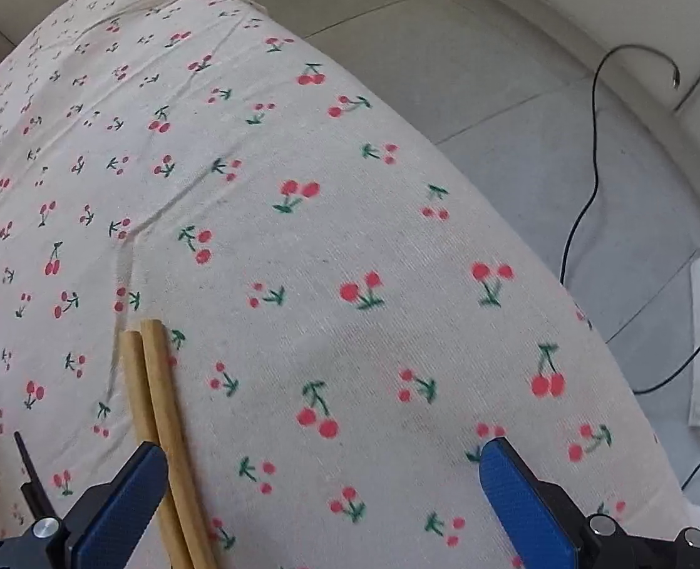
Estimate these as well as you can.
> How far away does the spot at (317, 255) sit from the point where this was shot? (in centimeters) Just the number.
13.3
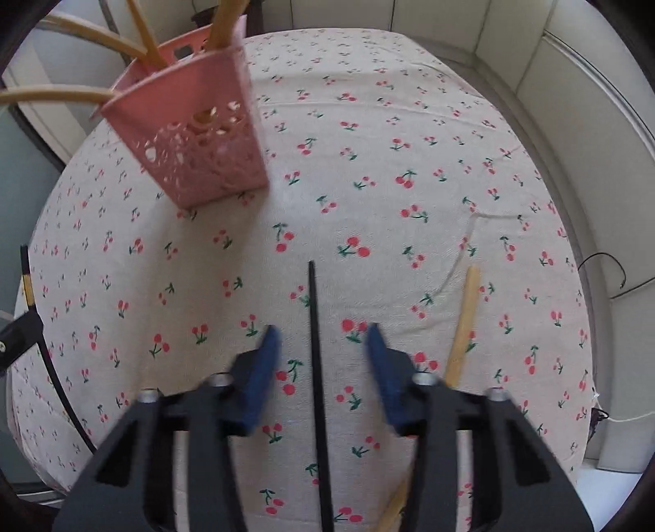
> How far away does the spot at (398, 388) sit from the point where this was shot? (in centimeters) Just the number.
7.5
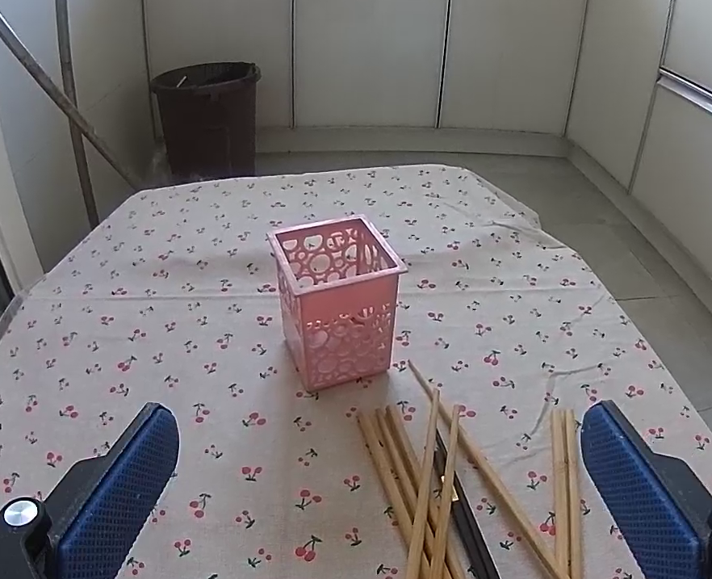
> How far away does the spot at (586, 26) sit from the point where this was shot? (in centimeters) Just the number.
115.3
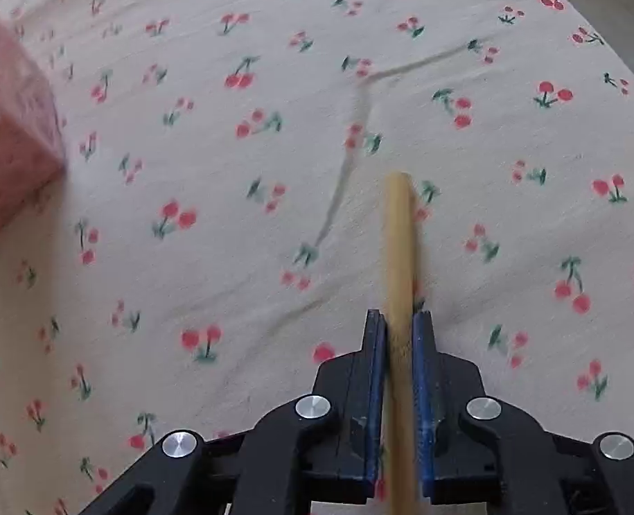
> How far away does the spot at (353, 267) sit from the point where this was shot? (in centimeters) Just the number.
13.5
